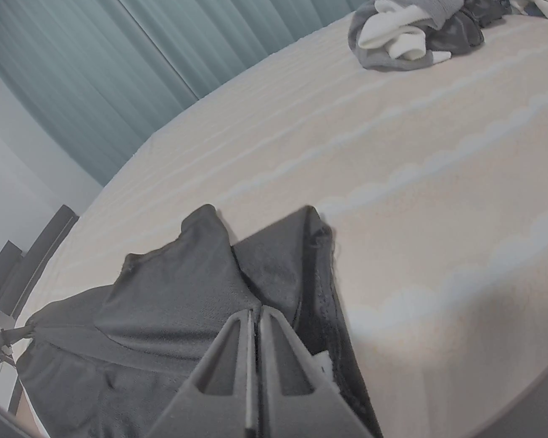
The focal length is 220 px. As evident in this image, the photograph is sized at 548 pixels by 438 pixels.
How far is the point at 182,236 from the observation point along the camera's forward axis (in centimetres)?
19.8

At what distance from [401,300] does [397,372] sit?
0.03 meters

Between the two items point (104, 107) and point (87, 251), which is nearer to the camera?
point (87, 251)

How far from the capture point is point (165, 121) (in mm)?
1501

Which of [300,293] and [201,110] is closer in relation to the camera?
[300,293]

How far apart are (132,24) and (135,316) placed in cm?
181.1

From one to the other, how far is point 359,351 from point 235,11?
159.9 centimetres

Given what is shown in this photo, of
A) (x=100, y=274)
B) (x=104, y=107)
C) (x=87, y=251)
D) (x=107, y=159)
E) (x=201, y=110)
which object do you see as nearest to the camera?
(x=100, y=274)

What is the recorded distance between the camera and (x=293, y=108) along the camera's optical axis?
0.989ft

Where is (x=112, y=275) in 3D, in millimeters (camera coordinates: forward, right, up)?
(263, -230, -88)

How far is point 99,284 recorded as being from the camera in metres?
0.27

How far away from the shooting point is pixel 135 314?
15.6cm

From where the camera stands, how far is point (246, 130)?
341 mm

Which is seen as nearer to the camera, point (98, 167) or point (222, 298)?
point (222, 298)

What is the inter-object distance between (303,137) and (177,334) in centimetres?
21.9

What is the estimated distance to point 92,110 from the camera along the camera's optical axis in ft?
4.47

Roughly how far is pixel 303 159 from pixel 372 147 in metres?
0.07

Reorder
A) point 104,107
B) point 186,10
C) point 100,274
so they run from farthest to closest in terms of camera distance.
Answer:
point 104,107 > point 186,10 > point 100,274

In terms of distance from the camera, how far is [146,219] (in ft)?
1.08

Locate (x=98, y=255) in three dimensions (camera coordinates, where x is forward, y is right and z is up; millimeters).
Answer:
(356, -349, -82)

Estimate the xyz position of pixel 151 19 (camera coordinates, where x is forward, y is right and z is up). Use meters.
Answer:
(0.943, -0.782, 1.309)

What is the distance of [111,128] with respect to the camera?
151.3 centimetres

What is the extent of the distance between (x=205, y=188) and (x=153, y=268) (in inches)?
5.01
